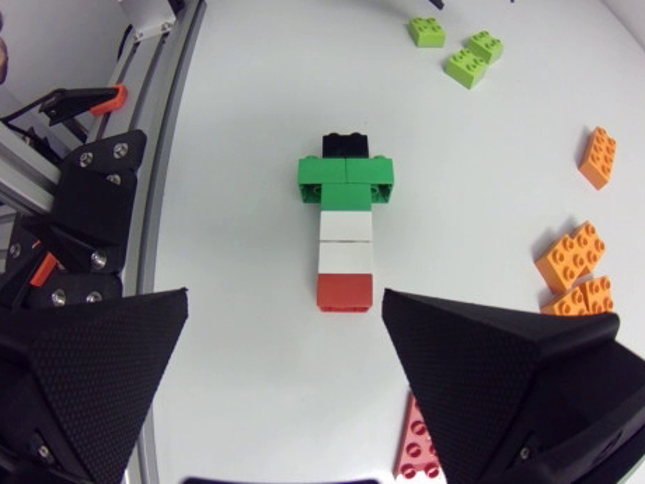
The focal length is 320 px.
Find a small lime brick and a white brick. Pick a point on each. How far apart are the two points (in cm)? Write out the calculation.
Small lime brick: pixel (484, 44), depth ~ 25.4 cm
White brick: pixel (347, 225), depth ~ 19.0 cm
Gap in the image plane ~ 25.2 cm
Depth gap = 25.4 - 19.0 = 6.4 cm
Straight-line distance = sqrt(gap in the image plane**2 + depth gap**2) = sqrt(25.2**2 + 6.4**2) = 26.0 cm
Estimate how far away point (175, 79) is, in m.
0.292
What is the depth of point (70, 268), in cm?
18.6
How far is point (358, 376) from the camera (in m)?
0.182
